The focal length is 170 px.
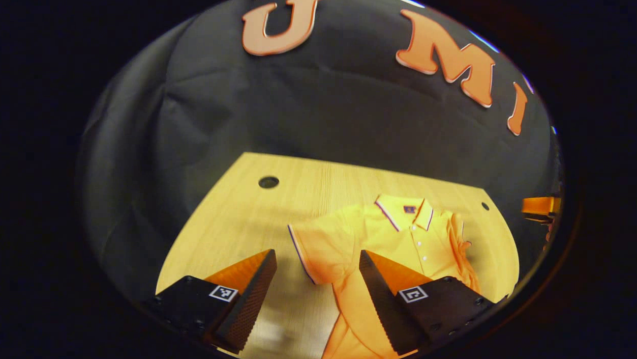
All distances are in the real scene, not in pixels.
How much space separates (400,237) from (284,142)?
0.45m

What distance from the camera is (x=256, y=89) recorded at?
38.9 cm

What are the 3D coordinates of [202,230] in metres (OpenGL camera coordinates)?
(-0.228, -0.111, -0.245)

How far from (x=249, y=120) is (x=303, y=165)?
0.816ft

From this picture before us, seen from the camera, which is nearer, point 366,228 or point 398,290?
point 398,290

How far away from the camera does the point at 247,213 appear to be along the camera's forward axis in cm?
30.6

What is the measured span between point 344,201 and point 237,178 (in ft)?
0.96

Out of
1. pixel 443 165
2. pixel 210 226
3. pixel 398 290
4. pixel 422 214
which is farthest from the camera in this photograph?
pixel 443 165

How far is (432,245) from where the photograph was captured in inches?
9.96

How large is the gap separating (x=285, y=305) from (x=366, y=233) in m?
0.21

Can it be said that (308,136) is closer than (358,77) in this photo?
No

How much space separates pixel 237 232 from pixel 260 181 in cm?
18.4

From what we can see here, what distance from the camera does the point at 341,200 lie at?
0.38 meters

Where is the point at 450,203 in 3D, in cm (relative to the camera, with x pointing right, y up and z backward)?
(41.2, -8.3, -37.8)

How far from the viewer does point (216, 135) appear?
1.612 feet

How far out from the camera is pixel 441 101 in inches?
13.01

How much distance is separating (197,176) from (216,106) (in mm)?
325

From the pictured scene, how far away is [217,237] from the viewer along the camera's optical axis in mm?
241

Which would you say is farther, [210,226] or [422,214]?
[422,214]

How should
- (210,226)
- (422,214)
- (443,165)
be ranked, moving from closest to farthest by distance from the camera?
(210,226) → (422,214) → (443,165)

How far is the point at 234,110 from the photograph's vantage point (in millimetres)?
440

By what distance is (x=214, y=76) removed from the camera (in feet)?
1.13

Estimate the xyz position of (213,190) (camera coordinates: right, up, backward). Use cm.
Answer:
(-26.5, -3.0, -35.0)
